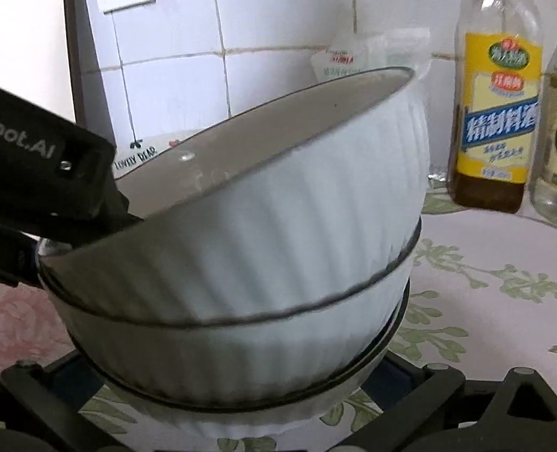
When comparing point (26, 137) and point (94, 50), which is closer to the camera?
point (26, 137)

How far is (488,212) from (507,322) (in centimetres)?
14.1

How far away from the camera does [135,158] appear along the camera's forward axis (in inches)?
15.00

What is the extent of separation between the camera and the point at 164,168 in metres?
0.164

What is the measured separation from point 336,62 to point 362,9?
6.6cm

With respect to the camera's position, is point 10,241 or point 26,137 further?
point 10,241

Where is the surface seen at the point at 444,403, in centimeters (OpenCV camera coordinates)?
(3.6, 3.6, 7.2)

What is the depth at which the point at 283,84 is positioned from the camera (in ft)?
1.344

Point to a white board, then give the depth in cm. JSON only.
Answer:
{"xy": [22, 24], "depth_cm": 42.5}

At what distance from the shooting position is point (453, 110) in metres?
0.360

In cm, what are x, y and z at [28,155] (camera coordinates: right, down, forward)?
(-5.9, -1.8, 8.0)

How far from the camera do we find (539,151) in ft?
1.036

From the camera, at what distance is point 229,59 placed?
0.413 meters

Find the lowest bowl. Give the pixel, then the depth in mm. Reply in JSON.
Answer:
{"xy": [235, 414], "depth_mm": 88}

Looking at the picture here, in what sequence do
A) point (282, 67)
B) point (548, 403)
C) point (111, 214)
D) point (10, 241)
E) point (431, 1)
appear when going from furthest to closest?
1. point (282, 67)
2. point (431, 1)
3. point (10, 241)
4. point (111, 214)
5. point (548, 403)

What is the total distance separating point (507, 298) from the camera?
234mm

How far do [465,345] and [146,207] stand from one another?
185mm

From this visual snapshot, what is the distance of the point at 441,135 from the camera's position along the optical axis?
37.4 cm

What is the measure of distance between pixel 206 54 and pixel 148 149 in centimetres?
13.1
